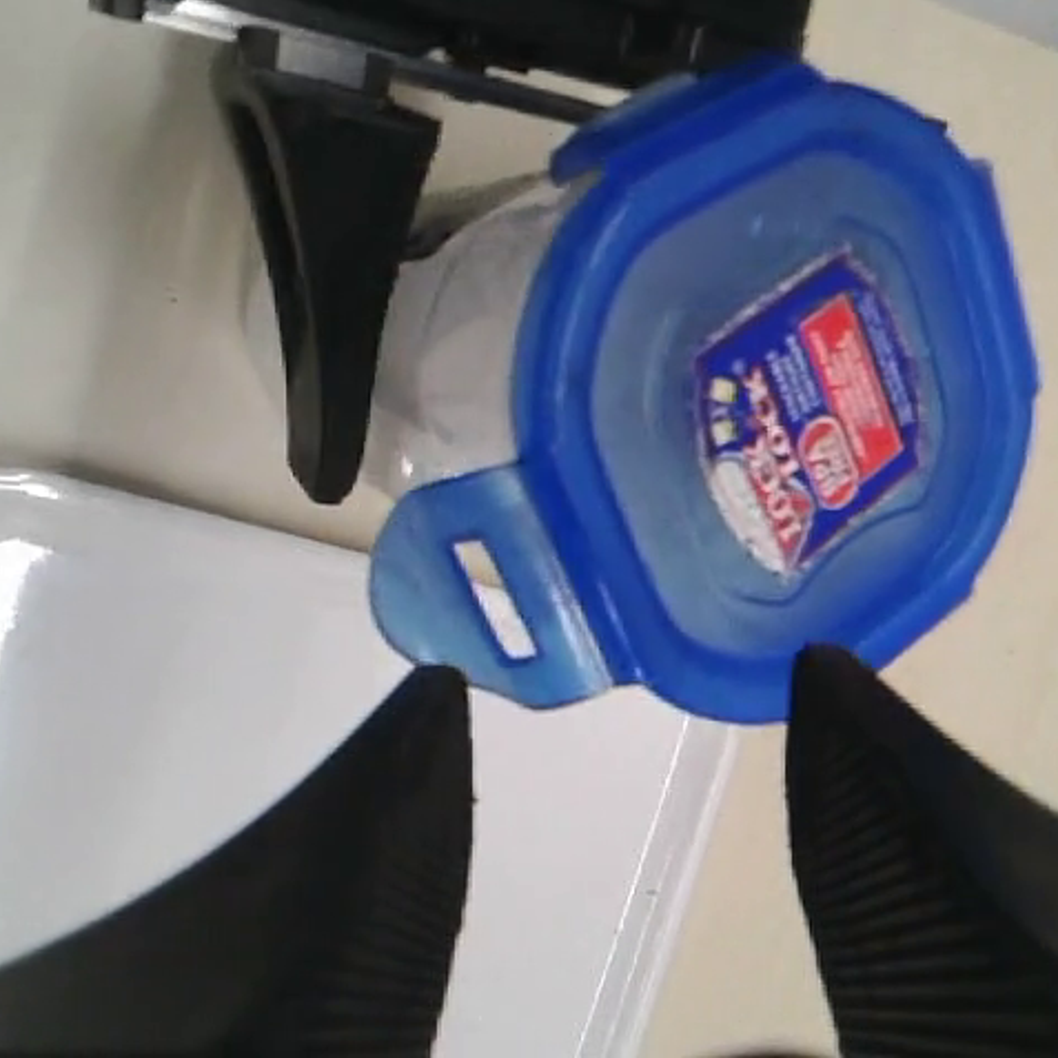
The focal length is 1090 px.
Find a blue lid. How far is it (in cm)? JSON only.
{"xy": [777, 364], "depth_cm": 15.3}
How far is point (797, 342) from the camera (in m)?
0.154
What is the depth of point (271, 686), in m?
0.316
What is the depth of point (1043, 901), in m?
0.068
